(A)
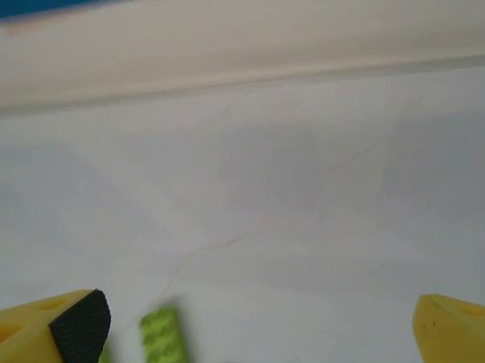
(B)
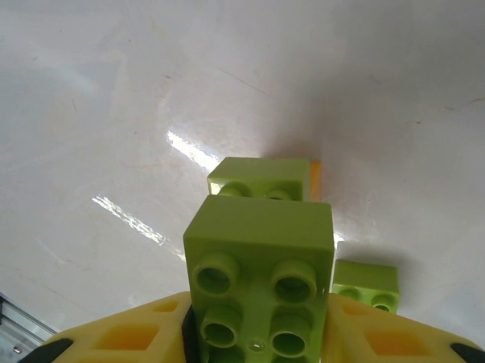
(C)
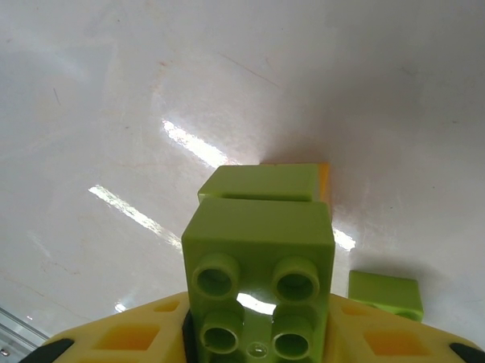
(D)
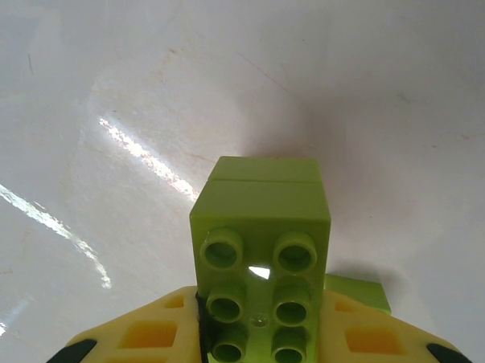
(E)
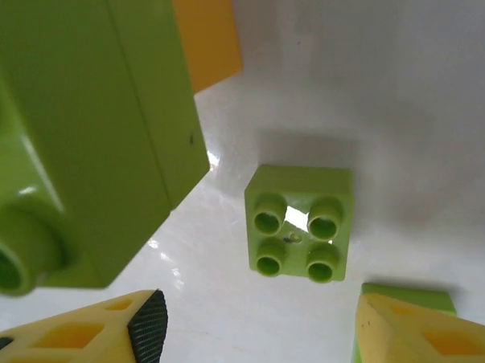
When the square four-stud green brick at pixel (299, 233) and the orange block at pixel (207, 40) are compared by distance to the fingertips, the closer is the square four-stud green brick.
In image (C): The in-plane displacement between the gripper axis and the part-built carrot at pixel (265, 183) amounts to 0.1 cm right and 3.6 cm up.
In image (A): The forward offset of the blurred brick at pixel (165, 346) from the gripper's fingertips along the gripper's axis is 11.7 cm.
